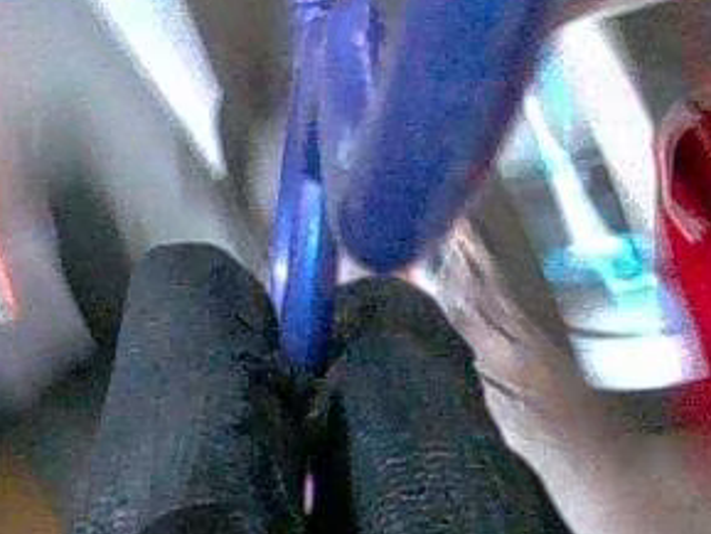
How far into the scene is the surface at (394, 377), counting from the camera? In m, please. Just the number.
0.077
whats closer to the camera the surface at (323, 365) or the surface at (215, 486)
surface at (215, 486)
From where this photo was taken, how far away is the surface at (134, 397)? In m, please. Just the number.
0.072
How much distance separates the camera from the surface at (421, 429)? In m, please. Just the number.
0.071
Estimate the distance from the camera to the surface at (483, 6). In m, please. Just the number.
0.061
